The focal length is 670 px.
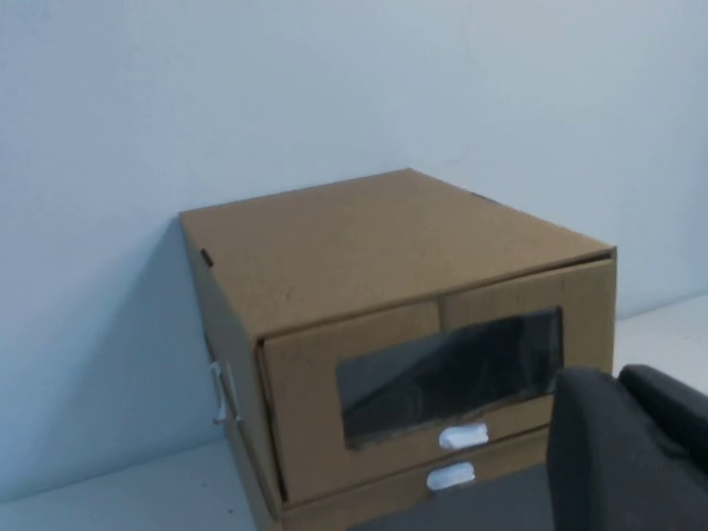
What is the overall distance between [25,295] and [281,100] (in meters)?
0.336

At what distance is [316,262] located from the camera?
549 mm

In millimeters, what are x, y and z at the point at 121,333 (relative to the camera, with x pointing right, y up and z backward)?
(-252, -68, -748)

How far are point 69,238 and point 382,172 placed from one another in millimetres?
350

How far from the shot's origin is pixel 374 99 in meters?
0.760

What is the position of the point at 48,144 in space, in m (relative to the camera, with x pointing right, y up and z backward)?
(-0.294, 0.125, -0.664)

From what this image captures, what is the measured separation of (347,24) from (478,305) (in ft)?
1.278

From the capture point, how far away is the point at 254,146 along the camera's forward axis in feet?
2.401

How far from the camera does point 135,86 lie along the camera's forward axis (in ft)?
2.207

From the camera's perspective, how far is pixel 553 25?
80.6 centimetres

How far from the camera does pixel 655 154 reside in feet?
2.999

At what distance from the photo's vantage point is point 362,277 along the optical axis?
19.97 inches

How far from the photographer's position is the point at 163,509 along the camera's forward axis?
28.00 inches

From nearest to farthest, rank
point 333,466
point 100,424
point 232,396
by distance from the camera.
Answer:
point 333,466, point 232,396, point 100,424

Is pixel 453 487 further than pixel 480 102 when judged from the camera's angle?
No

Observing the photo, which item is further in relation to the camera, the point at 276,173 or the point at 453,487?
the point at 276,173

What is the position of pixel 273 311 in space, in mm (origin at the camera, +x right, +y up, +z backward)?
(-52, -27, -466)

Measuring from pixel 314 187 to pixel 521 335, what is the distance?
34.7 cm

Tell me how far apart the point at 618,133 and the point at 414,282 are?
53.5cm

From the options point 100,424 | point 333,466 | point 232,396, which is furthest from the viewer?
point 100,424

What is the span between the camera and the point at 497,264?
501mm

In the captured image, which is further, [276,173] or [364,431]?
[276,173]

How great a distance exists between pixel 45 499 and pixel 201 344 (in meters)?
0.235
